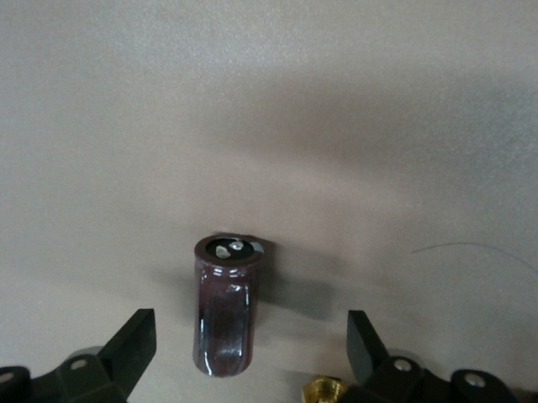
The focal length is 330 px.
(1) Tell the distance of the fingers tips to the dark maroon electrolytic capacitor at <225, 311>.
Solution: 33 mm
